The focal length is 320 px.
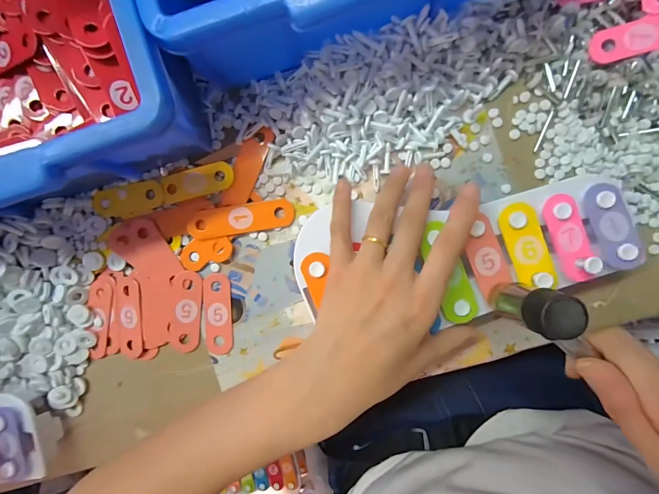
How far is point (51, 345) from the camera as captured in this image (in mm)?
263

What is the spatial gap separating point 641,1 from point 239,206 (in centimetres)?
32.4

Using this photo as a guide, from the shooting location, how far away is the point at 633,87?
23.2 cm

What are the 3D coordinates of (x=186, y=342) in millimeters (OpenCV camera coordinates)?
(-121, 81, 270)

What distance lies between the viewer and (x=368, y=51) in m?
0.22

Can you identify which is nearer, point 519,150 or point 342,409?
point 342,409

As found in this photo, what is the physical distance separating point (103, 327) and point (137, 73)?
0.699 feet

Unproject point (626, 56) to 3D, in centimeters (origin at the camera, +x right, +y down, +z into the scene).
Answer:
(21.1, -13.6, 22.6)

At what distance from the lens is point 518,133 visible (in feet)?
0.80

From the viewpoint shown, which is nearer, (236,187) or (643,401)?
(643,401)

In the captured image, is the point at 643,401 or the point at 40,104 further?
the point at 40,104

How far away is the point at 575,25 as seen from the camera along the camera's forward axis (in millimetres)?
235

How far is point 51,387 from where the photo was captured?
271 millimetres

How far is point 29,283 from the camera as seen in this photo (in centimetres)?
25.7

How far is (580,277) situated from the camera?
0.696 ft

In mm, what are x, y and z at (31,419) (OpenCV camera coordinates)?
(-237, 137, 253)

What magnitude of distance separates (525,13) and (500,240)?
16.6cm

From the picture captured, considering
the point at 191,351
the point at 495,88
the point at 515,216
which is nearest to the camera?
the point at 515,216

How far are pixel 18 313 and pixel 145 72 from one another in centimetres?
23.0

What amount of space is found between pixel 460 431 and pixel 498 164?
0.22 m

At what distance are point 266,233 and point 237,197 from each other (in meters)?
0.04

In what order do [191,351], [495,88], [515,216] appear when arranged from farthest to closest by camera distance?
[191,351] > [495,88] > [515,216]

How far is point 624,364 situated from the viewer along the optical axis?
161 mm
